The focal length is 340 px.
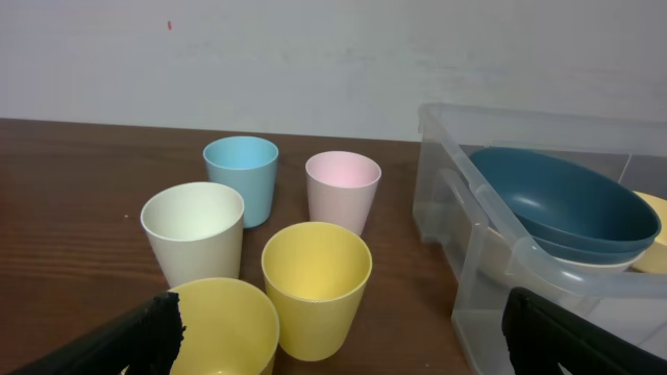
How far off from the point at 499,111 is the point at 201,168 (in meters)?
0.391

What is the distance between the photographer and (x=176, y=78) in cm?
54.5

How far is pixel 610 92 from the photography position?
0.580 meters

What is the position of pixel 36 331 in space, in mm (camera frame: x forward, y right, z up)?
(254, -226, -109)

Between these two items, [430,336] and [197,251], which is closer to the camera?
[197,251]

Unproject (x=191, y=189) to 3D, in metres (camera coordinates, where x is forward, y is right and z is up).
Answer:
(0.286, -0.122, -0.001)

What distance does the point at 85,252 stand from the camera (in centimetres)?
32.6

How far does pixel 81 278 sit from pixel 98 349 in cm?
30.0

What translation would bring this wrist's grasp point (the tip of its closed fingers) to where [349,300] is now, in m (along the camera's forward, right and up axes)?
(0.120, 0.010, -0.038)

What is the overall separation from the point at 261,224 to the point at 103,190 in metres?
0.208

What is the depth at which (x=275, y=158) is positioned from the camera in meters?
0.347

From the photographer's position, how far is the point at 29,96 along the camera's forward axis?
0.551m

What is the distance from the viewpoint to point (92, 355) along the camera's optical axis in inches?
2.47

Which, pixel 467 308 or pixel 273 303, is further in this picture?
pixel 467 308

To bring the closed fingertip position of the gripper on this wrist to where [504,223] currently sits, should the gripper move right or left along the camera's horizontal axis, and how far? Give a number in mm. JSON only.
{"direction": "right", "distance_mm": 100}

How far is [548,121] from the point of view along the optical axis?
383mm

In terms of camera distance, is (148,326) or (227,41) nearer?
(148,326)

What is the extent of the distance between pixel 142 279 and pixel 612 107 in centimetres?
76.2

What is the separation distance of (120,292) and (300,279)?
0.159 metres

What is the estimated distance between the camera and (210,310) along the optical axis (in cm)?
21.0

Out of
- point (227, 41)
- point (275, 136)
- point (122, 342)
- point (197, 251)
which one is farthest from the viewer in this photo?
point (275, 136)

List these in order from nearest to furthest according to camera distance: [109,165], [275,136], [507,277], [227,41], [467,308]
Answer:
1. [507,277]
2. [467,308]
3. [109,165]
4. [227,41]
5. [275,136]

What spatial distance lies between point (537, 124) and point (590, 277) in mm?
270

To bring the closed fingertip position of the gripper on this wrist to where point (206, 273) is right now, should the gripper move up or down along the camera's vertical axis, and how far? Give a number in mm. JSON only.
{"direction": "down", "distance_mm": 31}

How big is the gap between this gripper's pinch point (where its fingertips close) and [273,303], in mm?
131

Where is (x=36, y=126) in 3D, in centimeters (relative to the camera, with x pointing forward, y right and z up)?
(54.4, -48.6, 10.1)

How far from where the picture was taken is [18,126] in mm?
538
